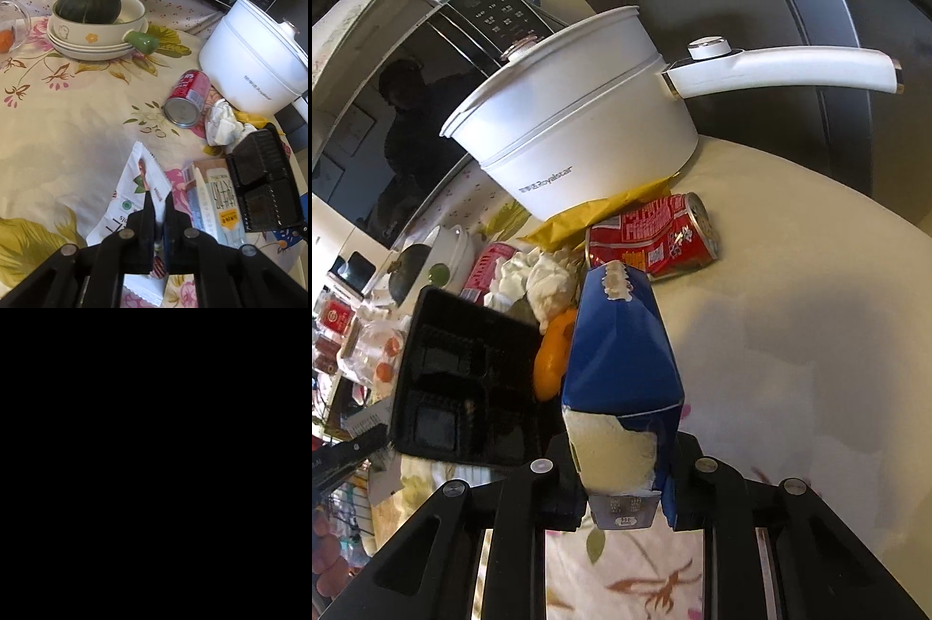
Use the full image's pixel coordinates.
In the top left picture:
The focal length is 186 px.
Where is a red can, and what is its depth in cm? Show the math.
Pixel: (188, 98)
Endpoints: (173, 88), (204, 108)
Size in the image = √((204 - 173)² + (108 - 88)²) = 37 px
Real size ≈ 4.8 cm
Distance from the camera = focal length · real size / size in the image = 186 · 4.8 / 37 = 24.1 cm
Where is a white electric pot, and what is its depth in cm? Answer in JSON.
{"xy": [257, 60], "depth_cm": 23.3}
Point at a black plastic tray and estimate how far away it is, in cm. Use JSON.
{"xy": [266, 184], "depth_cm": 15.2}
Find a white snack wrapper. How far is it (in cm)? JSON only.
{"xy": [136, 199], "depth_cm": 12.5}
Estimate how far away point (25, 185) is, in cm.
15.5
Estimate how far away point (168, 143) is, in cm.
24.1
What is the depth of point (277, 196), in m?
0.144
